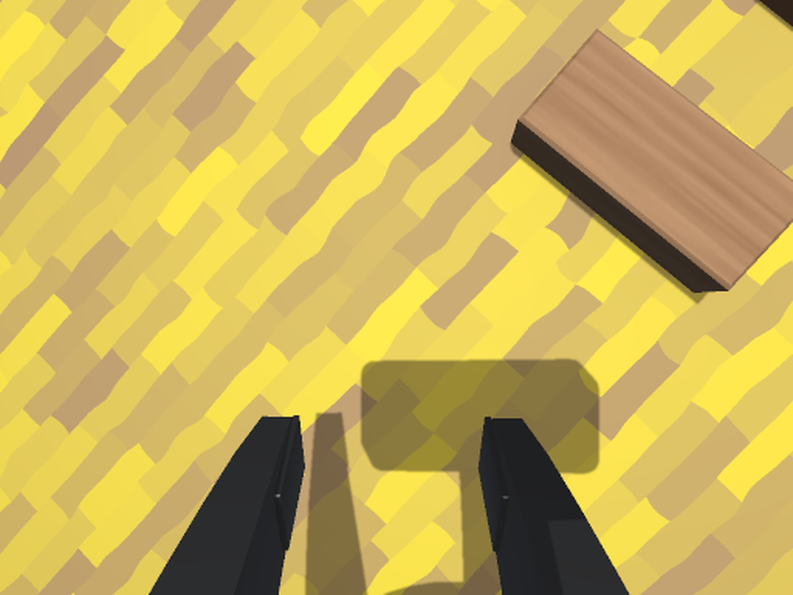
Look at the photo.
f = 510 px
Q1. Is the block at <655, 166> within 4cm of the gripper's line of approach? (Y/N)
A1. N

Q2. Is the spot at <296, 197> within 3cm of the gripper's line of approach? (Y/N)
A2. N

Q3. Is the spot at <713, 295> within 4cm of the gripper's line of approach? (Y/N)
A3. N

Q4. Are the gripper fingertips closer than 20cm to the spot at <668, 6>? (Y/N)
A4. Y

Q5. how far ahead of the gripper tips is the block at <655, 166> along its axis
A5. 4cm ahead.

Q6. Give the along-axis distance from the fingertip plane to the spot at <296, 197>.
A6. I'd say 7cm.

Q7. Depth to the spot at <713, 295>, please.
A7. Looks like 15cm.

